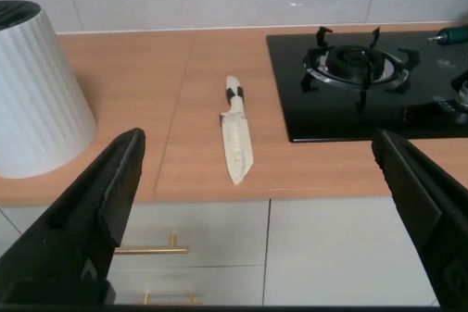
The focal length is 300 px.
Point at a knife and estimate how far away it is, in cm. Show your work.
Pixel: (235, 138)
Edges: (222, 132), (248, 128)
Size in pixels = sqrt((248 - 222)**2 + (132 - 128)**2) = 26 px
Actual size ~ 4.2 cm
Depth = focal length * actual size / size in pixels = 300 * 4.2 / 26 = 48.5 cm
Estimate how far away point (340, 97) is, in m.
0.56
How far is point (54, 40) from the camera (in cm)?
39.1
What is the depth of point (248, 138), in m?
0.46
